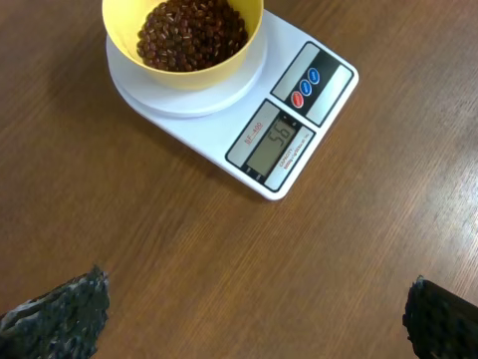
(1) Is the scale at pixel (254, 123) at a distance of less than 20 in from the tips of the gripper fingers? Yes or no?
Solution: Yes.
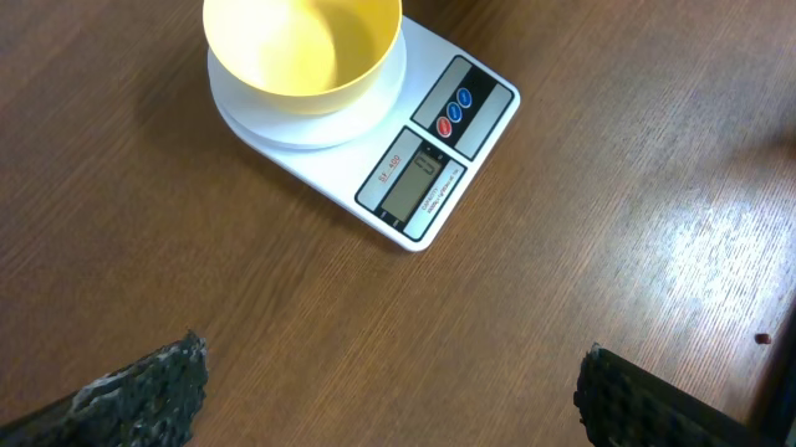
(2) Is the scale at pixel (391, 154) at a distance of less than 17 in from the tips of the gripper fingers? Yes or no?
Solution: Yes.
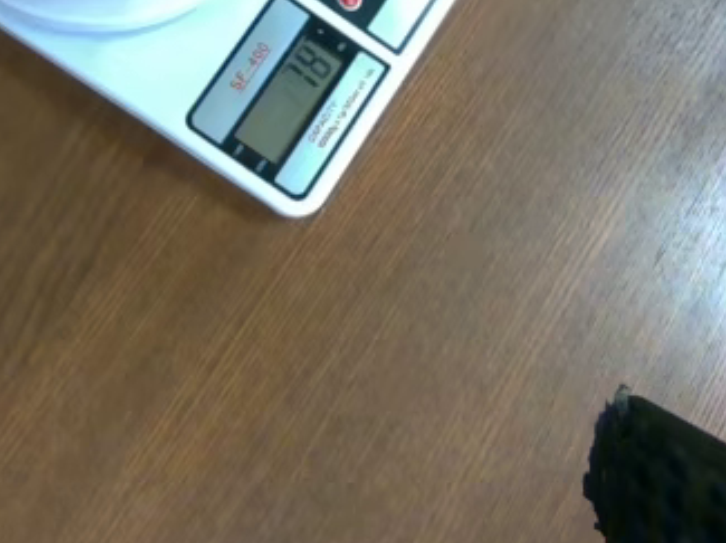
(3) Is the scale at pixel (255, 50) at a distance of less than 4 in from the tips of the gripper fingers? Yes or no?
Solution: No.
